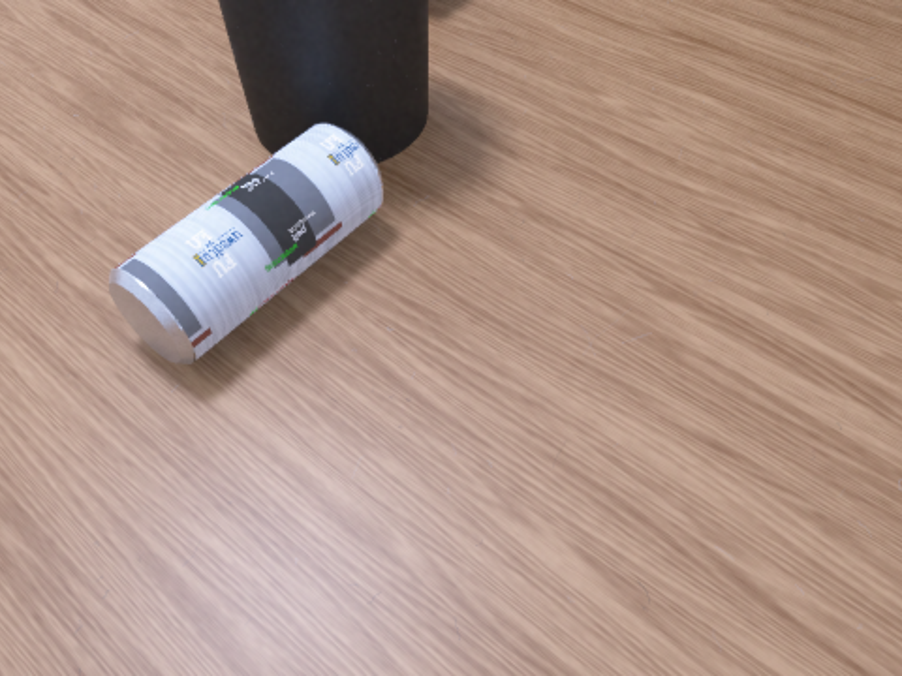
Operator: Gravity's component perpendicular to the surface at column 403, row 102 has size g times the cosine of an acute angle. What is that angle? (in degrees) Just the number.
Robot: 88
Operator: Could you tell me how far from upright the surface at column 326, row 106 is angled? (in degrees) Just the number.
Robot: 2
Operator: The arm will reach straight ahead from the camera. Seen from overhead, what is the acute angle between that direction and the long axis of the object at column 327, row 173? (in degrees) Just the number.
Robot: 39
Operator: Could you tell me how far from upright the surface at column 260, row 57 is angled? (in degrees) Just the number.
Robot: 1
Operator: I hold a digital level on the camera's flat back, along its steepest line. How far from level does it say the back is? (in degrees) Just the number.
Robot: 38
